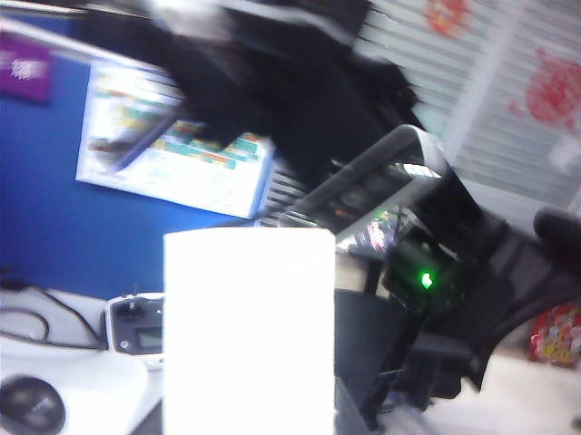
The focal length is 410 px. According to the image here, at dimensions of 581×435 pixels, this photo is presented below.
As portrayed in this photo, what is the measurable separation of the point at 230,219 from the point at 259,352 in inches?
26.54

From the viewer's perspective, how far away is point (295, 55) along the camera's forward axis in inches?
6.35

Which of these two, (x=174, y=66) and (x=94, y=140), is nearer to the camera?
(x=174, y=66)

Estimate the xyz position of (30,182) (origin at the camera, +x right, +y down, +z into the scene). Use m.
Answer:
(-0.459, -0.061, 0.710)

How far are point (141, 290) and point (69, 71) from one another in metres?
0.405

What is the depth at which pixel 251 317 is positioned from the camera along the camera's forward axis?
0.298 feet

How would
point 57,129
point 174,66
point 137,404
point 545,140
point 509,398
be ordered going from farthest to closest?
1. point 545,140
2. point 509,398
3. point 57,129
4. point 137,404
5. point 174,66

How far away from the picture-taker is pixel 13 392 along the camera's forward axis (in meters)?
0.499

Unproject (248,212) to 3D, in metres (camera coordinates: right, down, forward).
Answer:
(-0.092, -0.011, 0.752)

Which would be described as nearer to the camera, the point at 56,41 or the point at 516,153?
the point at 56,41

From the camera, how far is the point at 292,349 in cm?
9.2

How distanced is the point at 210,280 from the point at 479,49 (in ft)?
4.628

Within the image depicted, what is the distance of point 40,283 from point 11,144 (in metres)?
0.269

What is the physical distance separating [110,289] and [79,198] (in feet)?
0.623

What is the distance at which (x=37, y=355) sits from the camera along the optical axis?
1.925ft

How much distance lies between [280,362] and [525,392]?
0.937m

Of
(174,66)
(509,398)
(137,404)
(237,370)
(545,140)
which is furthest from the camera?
(545,140)

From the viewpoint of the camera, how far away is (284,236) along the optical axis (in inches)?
3.61

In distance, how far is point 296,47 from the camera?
0.159 m

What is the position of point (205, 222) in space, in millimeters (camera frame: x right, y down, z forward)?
(-171, 7, 758)

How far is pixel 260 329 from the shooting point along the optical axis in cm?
9.1

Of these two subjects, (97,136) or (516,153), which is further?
(516,153)

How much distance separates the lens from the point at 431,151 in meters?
0.177
